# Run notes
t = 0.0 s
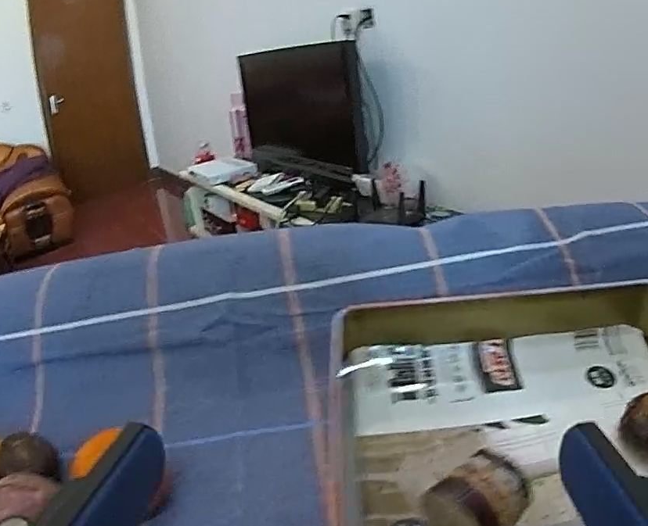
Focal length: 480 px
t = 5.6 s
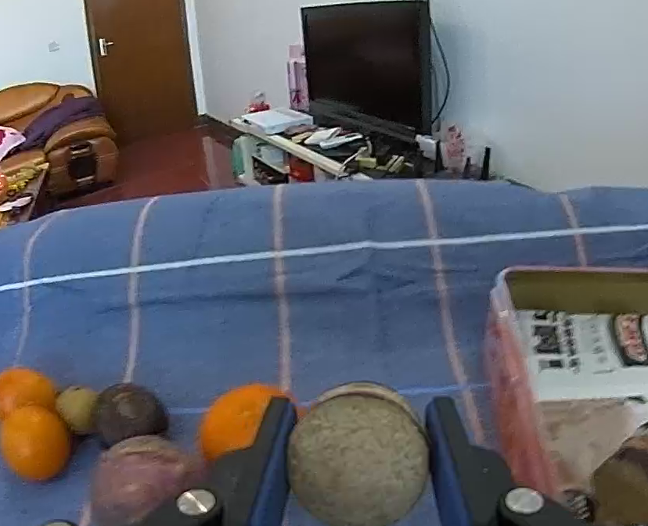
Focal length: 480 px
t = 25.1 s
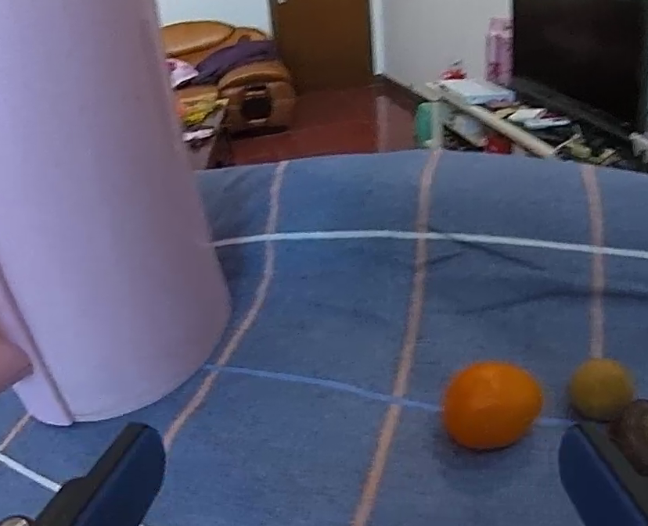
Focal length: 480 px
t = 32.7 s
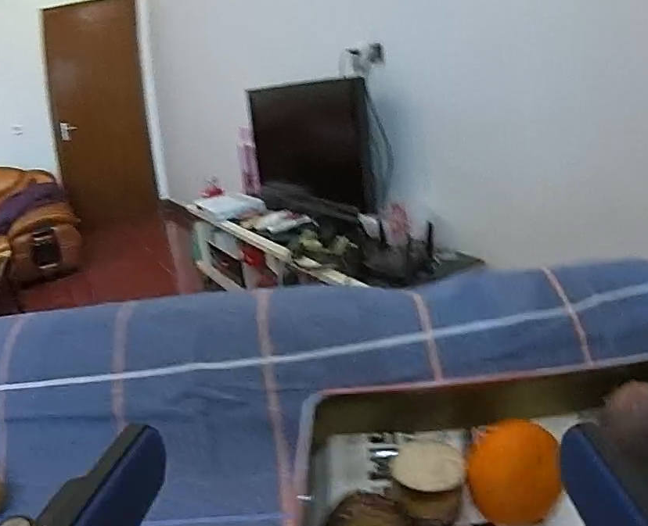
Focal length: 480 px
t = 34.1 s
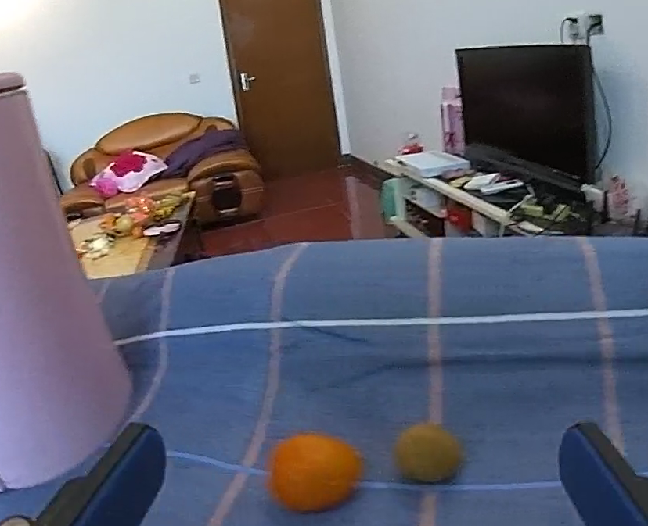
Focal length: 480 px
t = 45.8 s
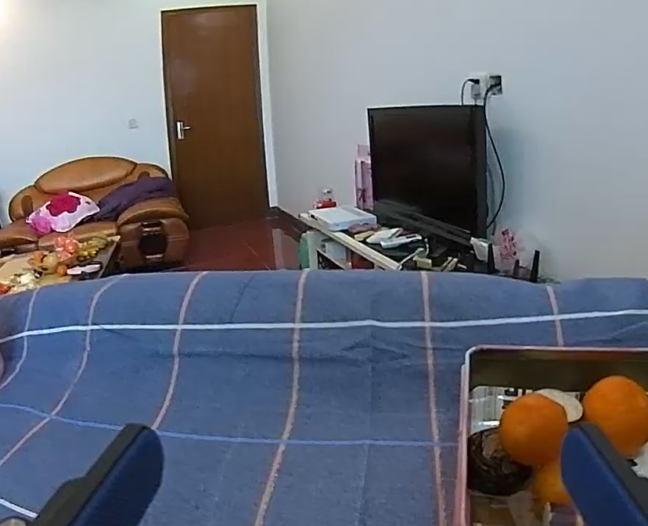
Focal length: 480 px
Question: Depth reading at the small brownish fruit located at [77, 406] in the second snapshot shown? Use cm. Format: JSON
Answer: {"value_cm": 20.3}

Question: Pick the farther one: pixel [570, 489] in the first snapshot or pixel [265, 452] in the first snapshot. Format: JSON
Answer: {"value": "pixel [265, 452] in the first snapshot"}

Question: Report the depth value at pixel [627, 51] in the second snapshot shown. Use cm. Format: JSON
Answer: {"value_cm": 90.6}

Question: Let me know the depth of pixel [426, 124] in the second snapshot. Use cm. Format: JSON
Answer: {"value_cm": 146.8}

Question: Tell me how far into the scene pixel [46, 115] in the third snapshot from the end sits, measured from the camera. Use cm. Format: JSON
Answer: {"value_cm": 344.0}

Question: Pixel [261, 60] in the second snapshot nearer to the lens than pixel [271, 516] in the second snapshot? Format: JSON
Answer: {"value": false}

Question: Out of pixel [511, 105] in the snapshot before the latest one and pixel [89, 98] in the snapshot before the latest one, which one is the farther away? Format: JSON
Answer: {"value": "pixel [89, 98] in the snapshot before the latest one"}

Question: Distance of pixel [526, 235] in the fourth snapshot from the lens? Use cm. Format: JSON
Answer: {"value_cm": 119.6}

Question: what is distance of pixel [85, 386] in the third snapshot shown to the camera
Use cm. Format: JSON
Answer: {"value_cm": 19.1}

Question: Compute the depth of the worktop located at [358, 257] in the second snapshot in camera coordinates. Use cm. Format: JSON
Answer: {"value_cm": 26.7}

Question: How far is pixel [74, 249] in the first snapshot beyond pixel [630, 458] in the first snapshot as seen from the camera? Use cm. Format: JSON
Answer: {"value_cm": 265.4}

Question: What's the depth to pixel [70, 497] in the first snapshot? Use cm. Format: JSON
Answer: {"value_cm": 7.2}

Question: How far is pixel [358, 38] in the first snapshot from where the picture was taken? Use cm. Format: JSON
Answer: {"value_cm": 154.0}

